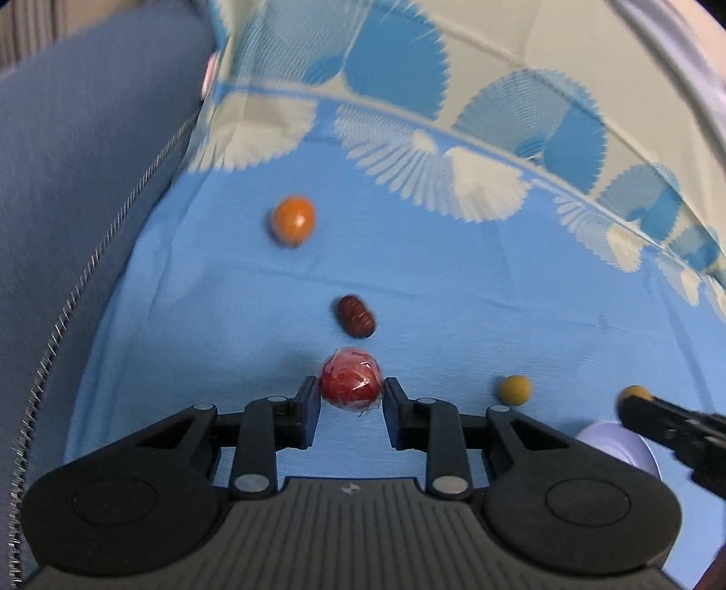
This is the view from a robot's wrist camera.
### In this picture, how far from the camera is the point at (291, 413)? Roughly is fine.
11 centimeters

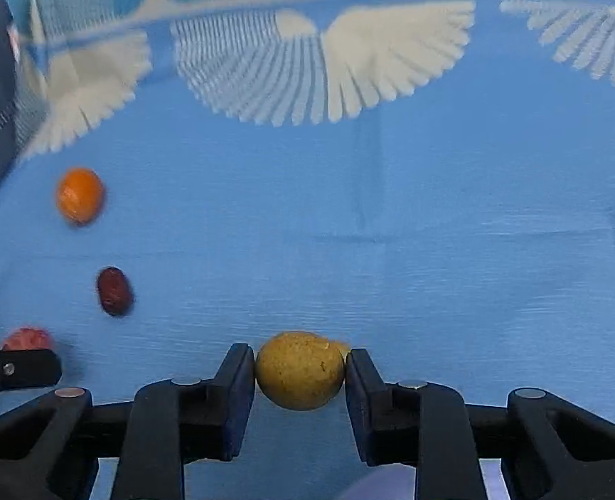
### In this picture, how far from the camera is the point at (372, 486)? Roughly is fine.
20 centimeters

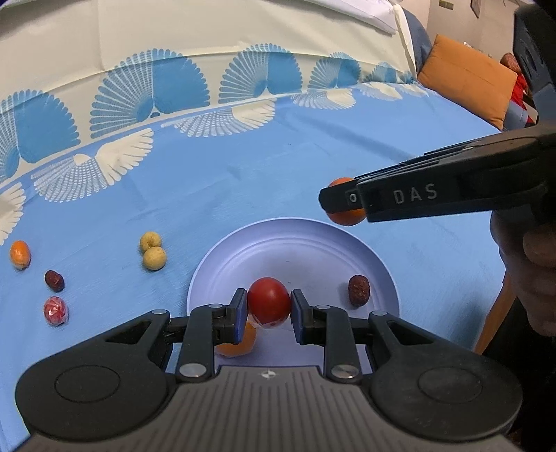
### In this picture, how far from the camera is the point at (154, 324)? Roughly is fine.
8 centimeters

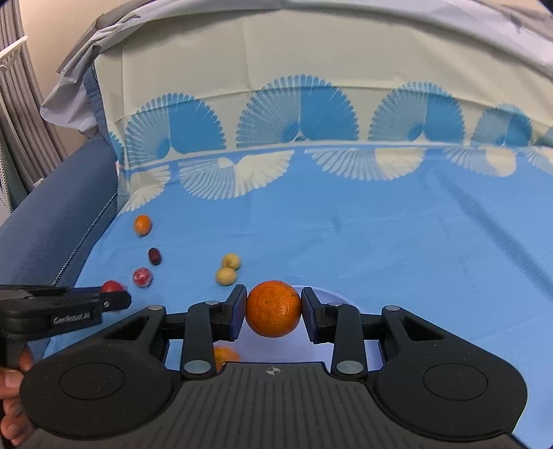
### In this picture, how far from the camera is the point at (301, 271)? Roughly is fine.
35 centimeters

